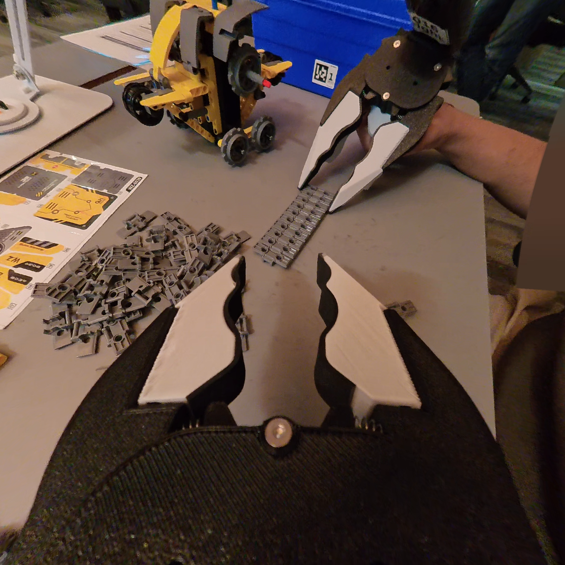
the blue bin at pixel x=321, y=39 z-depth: 35.9cm
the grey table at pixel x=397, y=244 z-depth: 25.2cm
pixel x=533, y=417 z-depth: 17.6cm
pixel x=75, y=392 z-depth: 15.5cm
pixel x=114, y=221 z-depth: 23.1cm
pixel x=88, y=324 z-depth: 17.3cm
